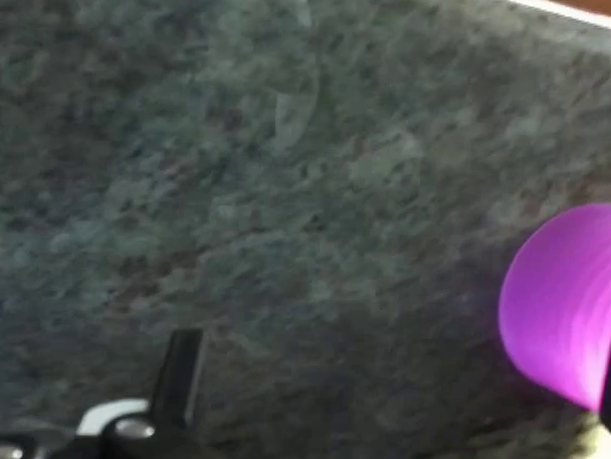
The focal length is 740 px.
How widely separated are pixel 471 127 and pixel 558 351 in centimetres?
8.6

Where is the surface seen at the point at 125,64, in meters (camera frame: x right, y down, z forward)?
(-0.061, -0.055, 0.249)

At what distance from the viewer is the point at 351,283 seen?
27.6 centimetres

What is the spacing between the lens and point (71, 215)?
0.828 feet

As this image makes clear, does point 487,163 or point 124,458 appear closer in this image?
point 124,458

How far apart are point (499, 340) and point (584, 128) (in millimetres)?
86

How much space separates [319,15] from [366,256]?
0.284 ft

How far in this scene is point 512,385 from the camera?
0.973 ft

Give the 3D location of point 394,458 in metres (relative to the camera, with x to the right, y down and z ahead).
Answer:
(0.035, 0.091, 0.291)

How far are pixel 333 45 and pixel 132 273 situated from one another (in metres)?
0.106

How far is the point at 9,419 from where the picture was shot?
0.258 metres

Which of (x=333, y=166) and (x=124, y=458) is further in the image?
(x=333, y=166)

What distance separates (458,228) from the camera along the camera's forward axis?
0.925ft

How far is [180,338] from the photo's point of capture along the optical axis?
0.148 m

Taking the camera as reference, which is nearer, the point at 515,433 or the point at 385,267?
the point at 385,267

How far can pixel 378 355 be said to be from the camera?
11.14 inches

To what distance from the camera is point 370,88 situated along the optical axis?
0.877 ft

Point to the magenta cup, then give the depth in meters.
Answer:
[561, 292], 0.258 meters
